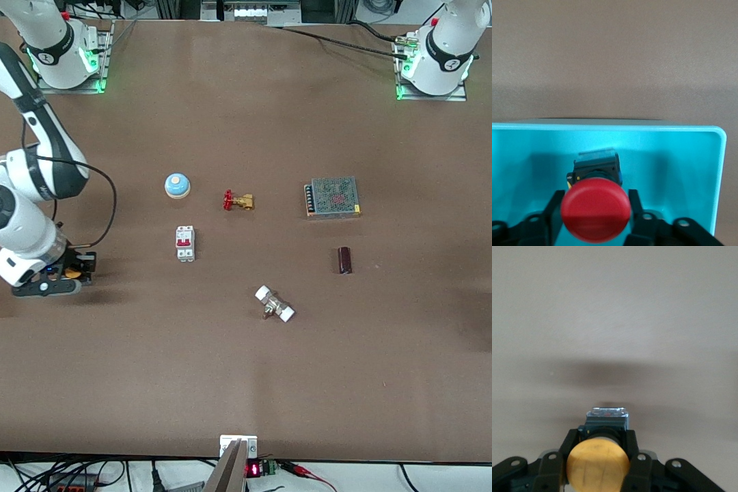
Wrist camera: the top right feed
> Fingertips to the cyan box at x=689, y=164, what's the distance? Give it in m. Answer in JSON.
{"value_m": 0.080}
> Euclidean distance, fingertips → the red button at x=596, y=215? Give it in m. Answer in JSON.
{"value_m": 0.055}
